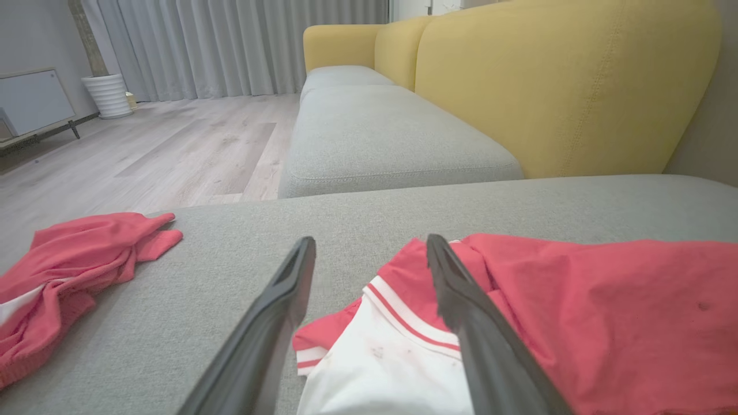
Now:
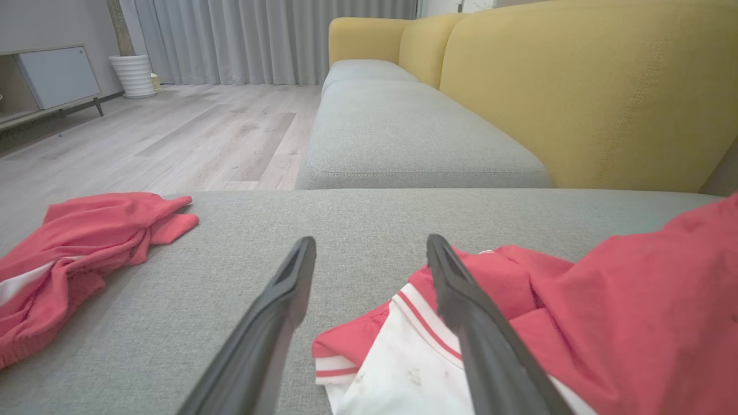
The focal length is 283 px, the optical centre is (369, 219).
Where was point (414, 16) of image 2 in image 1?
[386, 19]
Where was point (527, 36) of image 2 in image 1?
[492, 35]
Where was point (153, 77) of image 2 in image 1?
[128, 96]
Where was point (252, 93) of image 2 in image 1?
[231, 106]
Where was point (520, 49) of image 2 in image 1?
[486, 49]
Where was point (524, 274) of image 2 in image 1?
[481, 260]
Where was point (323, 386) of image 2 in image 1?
[305, 376]
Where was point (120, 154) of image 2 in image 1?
[99, 176]
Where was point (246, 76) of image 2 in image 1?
[223, 89]
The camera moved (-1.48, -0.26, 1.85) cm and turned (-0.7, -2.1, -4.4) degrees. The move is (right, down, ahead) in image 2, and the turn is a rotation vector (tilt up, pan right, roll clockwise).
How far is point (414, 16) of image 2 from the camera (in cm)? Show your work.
In image 1: (386, 19)
Lens distortion: small
Without the rotation = (386, 19) rotated by (0.7, 2.1, 4.4) degrees = (412, 15)
Shift in x = 412 - 414 = -2 px, too small to triangulate
Depth by eye: about 316.8 cm
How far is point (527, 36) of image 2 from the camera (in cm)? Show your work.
In image 1: (492, 35)
Lens distortion: small
Without the rotation = (492, 35) rotated by (0.7, 2.1, 4.4) degrees = (520, 37)
Shift in x = 520 - 527 = -7 px, too small to triangulate
Depth by eye: about 76.8 cm
